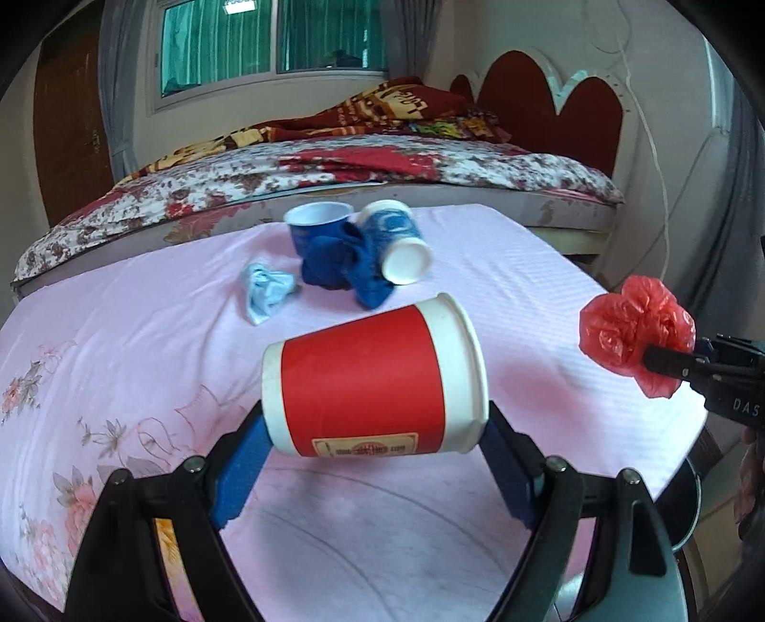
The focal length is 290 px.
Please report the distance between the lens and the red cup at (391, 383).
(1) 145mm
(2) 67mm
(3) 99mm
3
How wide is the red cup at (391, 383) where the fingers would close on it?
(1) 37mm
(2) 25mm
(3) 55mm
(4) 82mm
3
